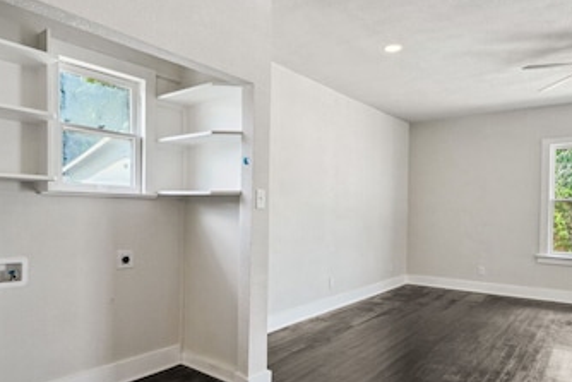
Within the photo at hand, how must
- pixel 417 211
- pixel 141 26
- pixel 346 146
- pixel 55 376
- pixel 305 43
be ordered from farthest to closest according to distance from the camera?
pixel 417 211
pixel 346 146
pixel 305 43
pixel 55 376
pixel 141 26

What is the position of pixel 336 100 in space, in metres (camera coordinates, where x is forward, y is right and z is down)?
(5.09, 0.62, -1.10)

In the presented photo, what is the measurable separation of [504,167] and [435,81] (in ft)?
7.24

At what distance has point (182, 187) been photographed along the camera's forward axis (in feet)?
10.7

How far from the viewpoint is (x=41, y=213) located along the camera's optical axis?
2.38 m

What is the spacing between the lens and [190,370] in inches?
116

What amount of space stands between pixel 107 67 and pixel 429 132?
5221mm

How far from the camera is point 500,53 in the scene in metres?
3.76

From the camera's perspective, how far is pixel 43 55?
2.25 m

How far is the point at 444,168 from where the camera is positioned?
6467 millimetres

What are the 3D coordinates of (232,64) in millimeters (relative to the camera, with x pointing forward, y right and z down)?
(2446, -319, -742)

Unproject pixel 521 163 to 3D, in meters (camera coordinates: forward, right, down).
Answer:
(5.83, 3.33, -0.37)

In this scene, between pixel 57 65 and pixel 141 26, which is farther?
pixel 57 65

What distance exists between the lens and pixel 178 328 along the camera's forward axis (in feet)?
10.1

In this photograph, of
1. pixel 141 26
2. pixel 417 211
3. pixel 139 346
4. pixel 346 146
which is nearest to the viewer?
pixel 141 26

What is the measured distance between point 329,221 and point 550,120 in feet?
11.2

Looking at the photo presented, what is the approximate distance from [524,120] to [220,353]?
5.30 m

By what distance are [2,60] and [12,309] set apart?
1380 millimetres

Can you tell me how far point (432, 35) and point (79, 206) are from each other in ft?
9.67

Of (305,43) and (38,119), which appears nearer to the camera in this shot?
(38,119)

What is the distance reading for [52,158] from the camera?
2.35 metres

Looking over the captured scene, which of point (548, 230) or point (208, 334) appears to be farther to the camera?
point (548, 230)

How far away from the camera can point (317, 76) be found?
4.50 meters
